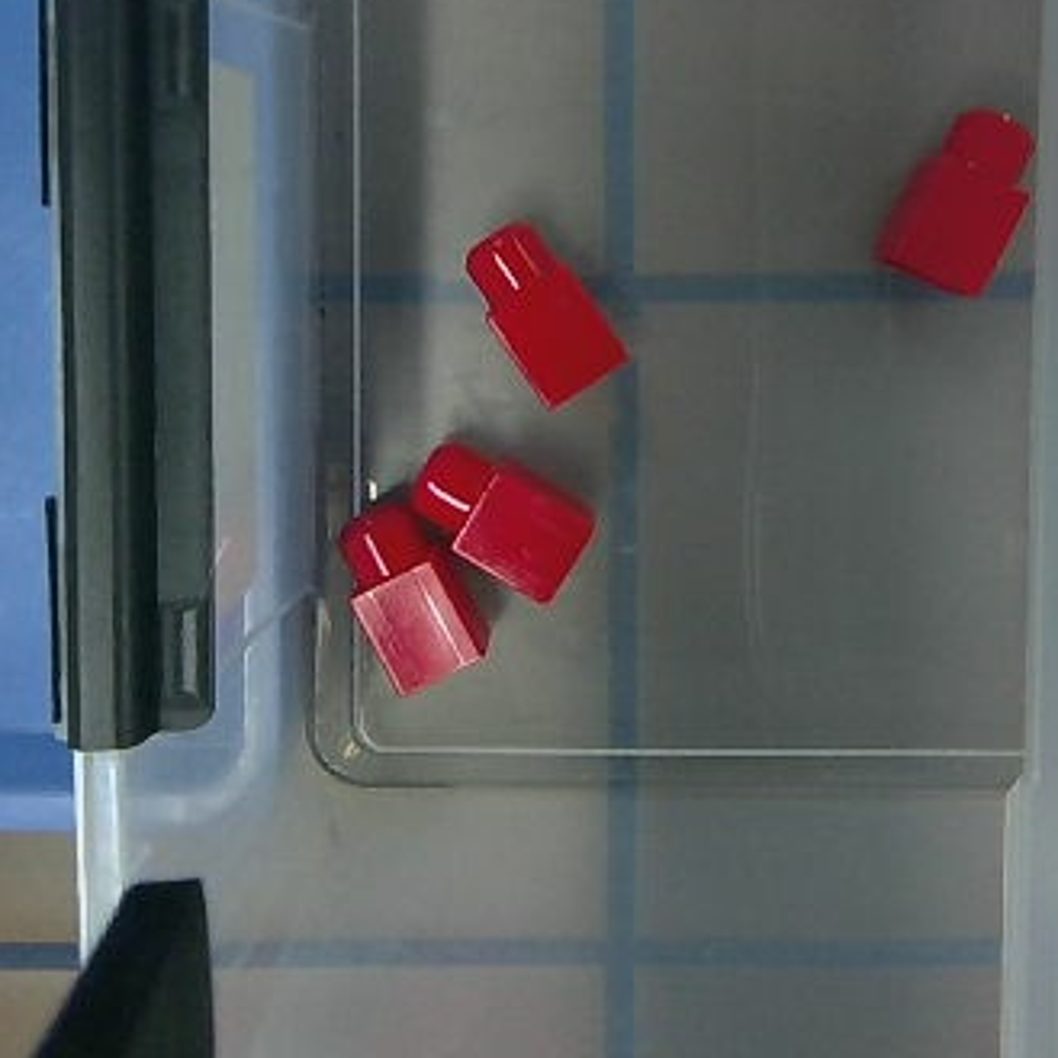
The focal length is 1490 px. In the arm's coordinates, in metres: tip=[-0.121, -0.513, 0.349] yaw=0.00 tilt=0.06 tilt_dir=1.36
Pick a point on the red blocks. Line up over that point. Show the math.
Red blocks: pixel (545, 310)
Going straight down, the gripper lands at: (572, 479)
Offset right in the picture ≈ -0.009 m
Offset up in the picture ≈ 0.059 m
Picture right, in the arm's axes = (cos(yaw), sin(yaw)) = (cos(0.00), sin(0.00)) = (1.000, 0.000)
Picture up, in the arm's axes = (-sin(yaw), cos(yaw)) = (0.000, 1.000)
Move = offset right · picture right + offset up · picture up = -0.009 · (1.000, 0.000) + 0.059 · (0.000, 1.000) = (-0.009, 0.059) m
New position = tip + move = (-0.121, -0.513) + (-0.009, 0.059) = (-0.130, -0.454) m
Length of the move = √((-0.009)² + 0.059²) = 0.060 m
Lined up before the move (within 0.02 m)? 0.060 ≥ 0.02, so no
